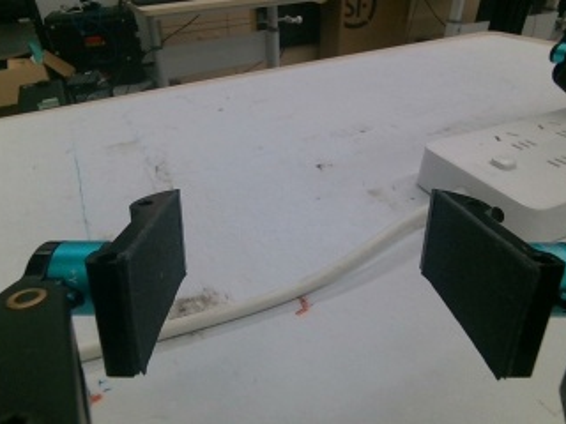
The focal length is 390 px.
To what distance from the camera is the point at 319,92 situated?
0.434 metres

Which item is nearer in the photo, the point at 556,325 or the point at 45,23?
the point at 556,325

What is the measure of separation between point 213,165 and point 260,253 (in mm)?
113

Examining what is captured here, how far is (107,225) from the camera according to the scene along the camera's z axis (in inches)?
9.69

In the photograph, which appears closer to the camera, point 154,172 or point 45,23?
point 154,172

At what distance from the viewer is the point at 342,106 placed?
1.310 feet

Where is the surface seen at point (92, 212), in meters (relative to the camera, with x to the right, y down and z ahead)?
(-0.130, 0.001, 0.257)

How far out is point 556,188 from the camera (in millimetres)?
215

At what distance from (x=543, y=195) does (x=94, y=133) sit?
362mm

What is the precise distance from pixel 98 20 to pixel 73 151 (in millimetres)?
2470

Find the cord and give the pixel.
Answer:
[319, 283]

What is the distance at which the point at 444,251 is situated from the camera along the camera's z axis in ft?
0.338

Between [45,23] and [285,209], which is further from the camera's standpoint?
[45,23]

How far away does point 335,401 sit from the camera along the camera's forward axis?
151mm

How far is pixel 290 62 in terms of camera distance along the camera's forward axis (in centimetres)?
270.4

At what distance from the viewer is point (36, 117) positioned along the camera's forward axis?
400 mm

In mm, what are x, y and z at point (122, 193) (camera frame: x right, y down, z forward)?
(-117, -14, 276)

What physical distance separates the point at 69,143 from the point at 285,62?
2546mm
